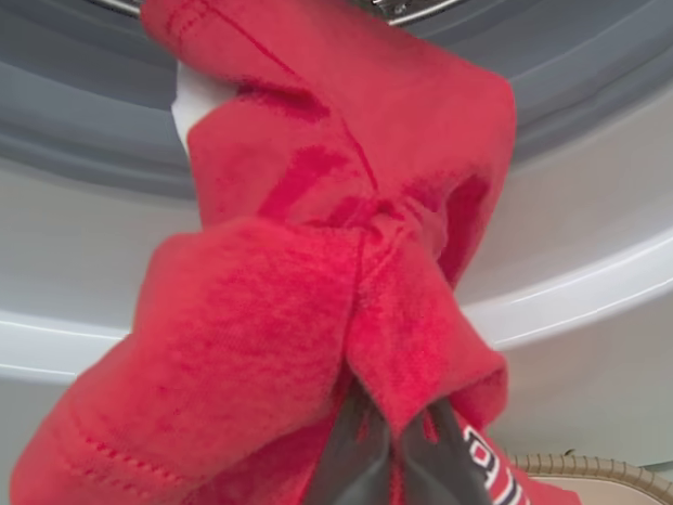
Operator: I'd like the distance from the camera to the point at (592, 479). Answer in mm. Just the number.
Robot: 248
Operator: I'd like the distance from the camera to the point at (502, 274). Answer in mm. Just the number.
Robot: 198
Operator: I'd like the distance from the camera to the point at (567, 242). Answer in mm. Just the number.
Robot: 187
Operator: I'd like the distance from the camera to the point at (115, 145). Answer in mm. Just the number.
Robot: 158
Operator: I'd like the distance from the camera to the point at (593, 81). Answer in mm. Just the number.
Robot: 148
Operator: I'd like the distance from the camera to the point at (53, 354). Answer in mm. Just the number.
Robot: 192
